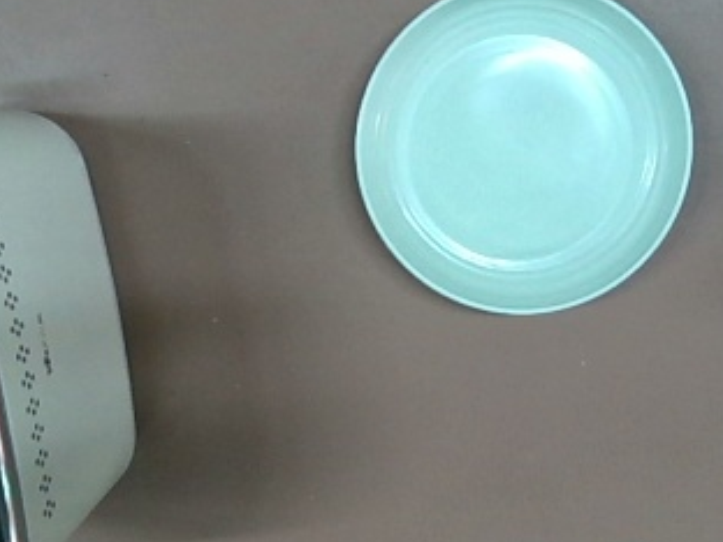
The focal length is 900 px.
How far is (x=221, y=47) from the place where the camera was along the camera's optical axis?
55.2 cm

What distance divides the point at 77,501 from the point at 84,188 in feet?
0.598

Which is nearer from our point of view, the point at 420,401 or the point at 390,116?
the point at 390,116

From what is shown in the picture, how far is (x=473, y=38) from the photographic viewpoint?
0.526 metres

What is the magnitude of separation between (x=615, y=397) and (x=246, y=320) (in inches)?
9.46

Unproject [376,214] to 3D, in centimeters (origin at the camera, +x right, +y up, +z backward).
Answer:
(1.0, 3.4, -53.8)

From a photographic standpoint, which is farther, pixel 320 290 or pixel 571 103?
pixel 320 290

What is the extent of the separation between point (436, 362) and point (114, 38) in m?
0.286

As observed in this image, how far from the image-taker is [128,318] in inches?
23.10

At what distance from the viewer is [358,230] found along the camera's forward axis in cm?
56.5

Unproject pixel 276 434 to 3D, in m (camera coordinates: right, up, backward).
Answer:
(-0.054, -0.106, -0.593)

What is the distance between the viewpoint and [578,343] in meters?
0.566

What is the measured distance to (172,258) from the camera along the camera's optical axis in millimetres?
578

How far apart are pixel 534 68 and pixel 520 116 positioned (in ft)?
0.099

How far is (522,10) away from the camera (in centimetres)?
51.8

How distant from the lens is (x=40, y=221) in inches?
18.77

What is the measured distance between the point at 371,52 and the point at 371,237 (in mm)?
115

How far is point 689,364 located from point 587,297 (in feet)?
0.285

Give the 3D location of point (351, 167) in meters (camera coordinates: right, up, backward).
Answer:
(-0.006, 0.065, -0.559)

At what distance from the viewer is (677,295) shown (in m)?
0.555
